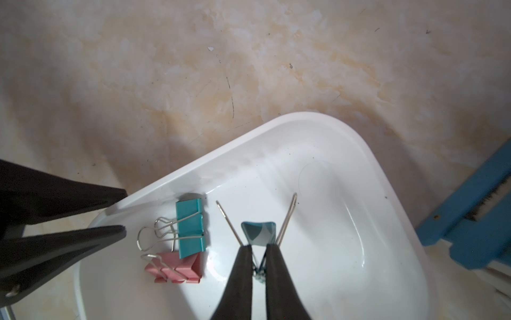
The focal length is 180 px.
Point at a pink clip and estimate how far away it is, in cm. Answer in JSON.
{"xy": [181, 270], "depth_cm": 17.6}
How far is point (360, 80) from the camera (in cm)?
18.8
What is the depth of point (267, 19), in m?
0.21
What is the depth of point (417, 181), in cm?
17.1
